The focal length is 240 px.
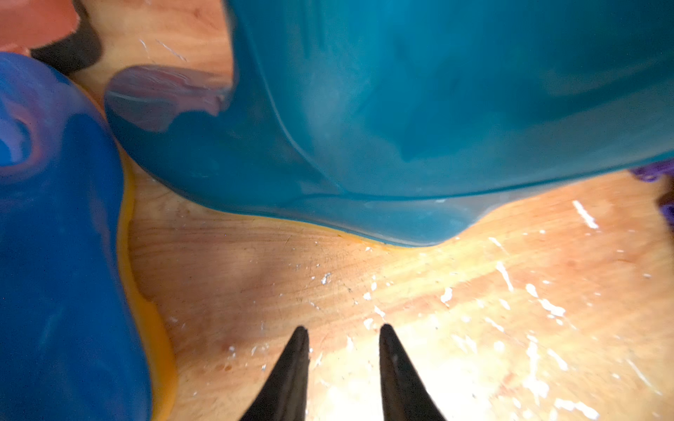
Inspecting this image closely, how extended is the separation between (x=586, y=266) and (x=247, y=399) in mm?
278

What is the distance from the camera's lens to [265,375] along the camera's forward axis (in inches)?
5.99

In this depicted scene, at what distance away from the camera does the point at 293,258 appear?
17.3 centimetres

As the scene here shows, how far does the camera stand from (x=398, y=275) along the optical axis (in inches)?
7.03

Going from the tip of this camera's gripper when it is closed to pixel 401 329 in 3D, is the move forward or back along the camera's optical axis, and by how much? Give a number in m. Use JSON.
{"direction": "forward", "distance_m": 0.073}

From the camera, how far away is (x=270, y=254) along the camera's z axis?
172 millimetres

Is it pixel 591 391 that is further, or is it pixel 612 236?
pixel 612 236

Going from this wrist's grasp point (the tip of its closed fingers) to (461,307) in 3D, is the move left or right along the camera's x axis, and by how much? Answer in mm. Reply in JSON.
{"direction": "right", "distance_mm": 91}

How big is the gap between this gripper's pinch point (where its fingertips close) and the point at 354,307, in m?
0.077

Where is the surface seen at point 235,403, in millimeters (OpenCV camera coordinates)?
(-66, 116, 146)

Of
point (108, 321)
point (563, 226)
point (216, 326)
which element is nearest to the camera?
point (108, 321)

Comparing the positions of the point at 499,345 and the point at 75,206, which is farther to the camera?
the point at 499,345

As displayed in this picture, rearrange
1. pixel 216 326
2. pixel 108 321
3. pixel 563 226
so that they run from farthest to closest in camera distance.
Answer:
pixel 563 226 → pixel 216 326 → pixel 108 321

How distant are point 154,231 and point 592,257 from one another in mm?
350

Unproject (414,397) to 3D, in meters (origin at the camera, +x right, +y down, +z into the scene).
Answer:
(0.019, 0.048, 0.062)

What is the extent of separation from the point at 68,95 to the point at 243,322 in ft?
0.561

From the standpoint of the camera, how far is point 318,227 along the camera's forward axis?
18.1 cm

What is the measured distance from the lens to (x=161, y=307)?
6.13 inches

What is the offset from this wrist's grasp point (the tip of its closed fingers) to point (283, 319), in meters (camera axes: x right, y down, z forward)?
(-0.040, 0.024, 0.067)

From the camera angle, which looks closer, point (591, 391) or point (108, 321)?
point (108, 321)

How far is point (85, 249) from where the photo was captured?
0.110 metres

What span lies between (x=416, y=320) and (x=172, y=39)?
0.300 metres

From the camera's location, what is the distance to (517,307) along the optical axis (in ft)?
0.600

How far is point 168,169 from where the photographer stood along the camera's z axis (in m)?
0.144

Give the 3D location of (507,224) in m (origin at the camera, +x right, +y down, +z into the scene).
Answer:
(0.141, 0.016, 0.200)

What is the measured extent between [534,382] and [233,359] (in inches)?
8.29

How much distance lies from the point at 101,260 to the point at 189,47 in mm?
182
